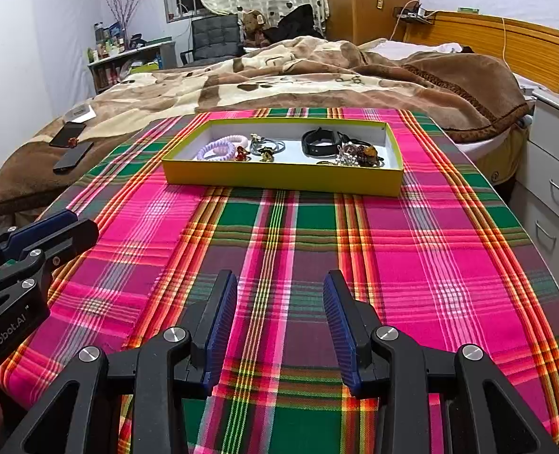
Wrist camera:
The depth of the spot at x=379, y=356 is 8 cm.
Looking through the camera, the pink-and-green plaid cloth at x=280, y=248 is about 25 cm away.
Of the spot at x=283, y=105 and the spot at x=344, y=215, nearest the camera position is the spot at x=344, y=215.
The photo places the spot at x=392, y=442 at a depth of 4 cm.
The estimated distance from the spot at x=379, y=356 to the pink-and-green plaid cloth at x=280, y=248 is 18 cm.
The spot at x=481, y=356 lies at roughly 6 cm from the camera.
The depth at the spot at x=339, y=385 is 15 cm.
